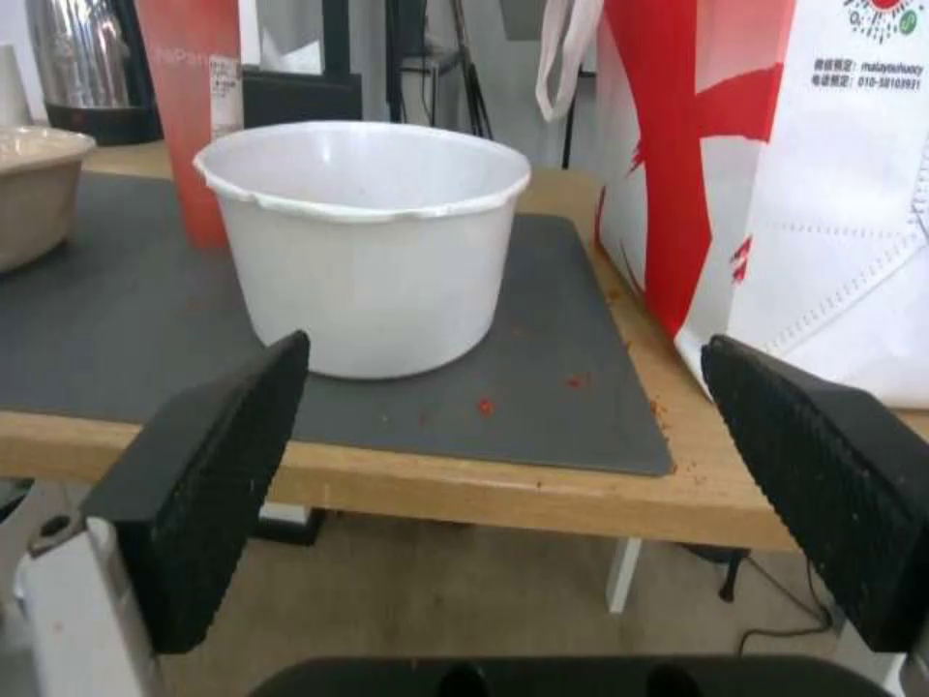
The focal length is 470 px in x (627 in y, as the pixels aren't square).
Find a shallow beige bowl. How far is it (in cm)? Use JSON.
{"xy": [34, 189], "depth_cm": 36.5}
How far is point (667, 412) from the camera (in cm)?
31.3
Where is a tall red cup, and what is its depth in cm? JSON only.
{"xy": [194, 107], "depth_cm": 40.3}
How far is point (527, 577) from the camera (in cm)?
130.0
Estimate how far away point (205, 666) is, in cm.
102.7
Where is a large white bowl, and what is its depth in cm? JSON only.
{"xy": [363, 243], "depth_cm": 25.4}
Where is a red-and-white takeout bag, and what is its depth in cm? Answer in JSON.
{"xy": [774, 174], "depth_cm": 27.5}
